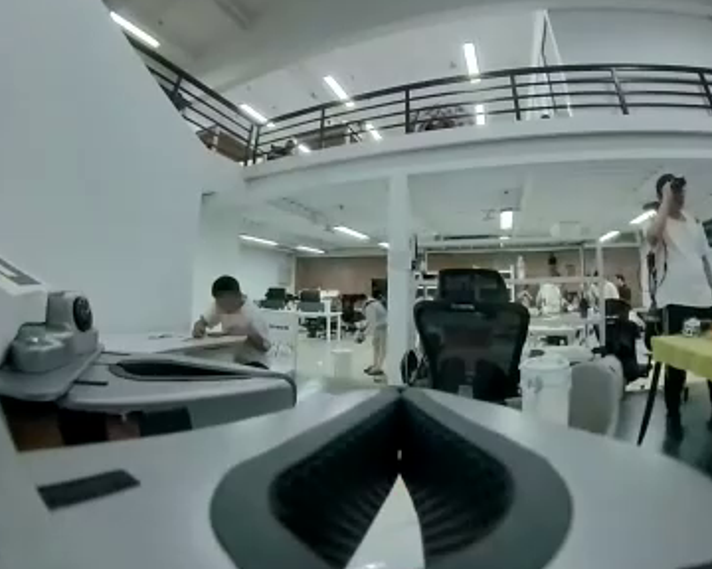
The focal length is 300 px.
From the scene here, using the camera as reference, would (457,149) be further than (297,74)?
No

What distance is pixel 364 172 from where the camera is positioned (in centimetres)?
350.7

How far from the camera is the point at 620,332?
2.314 metres

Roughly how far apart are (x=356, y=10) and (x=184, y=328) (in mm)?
4899

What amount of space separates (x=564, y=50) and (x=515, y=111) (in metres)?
1.305

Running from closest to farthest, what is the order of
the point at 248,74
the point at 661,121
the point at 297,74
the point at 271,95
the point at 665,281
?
1. the point at 665,281
2. the point at 661,121
3. the point at 248,74
4. the point at 297,74
5. the point at 271,95

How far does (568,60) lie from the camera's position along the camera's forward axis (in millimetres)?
2569

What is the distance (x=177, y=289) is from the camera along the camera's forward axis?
1.986 metres

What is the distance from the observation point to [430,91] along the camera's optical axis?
3.508 metres

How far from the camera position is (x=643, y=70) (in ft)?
6.770

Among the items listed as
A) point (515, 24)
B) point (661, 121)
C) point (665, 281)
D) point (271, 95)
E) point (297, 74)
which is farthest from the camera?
point (271, 95)

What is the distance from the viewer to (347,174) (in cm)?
362.7

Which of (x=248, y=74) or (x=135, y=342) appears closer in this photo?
(x=135, y=342)

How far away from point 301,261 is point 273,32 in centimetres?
514.3

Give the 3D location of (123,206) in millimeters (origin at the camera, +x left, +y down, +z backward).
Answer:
(1380, -413, -1533)

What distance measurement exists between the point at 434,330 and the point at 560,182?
9.917ft

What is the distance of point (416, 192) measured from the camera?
3.851 m

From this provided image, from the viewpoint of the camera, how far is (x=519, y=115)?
283.3cm

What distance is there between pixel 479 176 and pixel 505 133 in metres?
0.631

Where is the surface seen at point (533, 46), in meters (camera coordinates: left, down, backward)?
(-3.197, -4.398, -3.889)

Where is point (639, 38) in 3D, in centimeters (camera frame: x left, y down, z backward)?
(-369.0, -319.4, -206.3)

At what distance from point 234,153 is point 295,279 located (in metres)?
3.599

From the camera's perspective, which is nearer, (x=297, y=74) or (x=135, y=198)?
(x=135, y=198)
